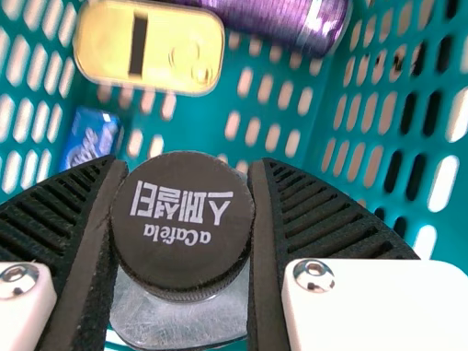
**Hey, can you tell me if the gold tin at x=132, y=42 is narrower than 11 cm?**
Yep

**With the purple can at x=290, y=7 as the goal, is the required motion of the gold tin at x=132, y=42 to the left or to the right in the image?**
Right

